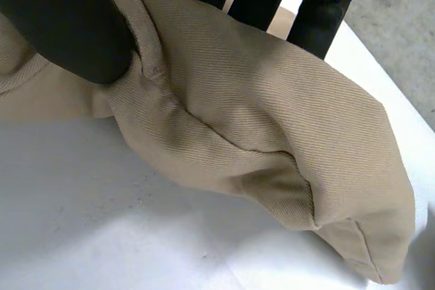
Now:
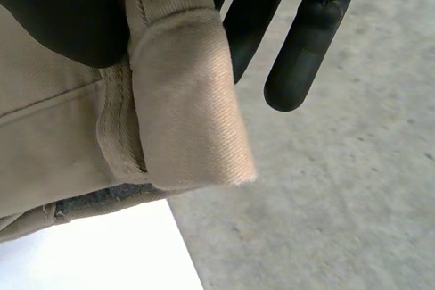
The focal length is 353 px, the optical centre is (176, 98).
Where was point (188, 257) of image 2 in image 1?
[434, 135]
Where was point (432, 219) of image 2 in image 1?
out of view
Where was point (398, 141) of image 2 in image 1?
out of view
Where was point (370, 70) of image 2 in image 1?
out of view
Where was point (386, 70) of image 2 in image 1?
out of view
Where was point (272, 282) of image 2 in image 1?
out of view
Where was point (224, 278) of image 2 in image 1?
out of view
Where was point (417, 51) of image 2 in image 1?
out of view
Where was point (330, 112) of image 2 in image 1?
out of view
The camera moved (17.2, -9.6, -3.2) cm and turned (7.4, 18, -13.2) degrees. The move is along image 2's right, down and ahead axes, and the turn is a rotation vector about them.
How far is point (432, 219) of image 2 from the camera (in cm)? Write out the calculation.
In image 1: out of view, so can't triangulate
Estimated depth ~ 53.3 cm
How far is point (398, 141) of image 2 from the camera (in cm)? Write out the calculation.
In image 1: out of view, so can't triangulate
Estimated depth ~ 54.9 cm
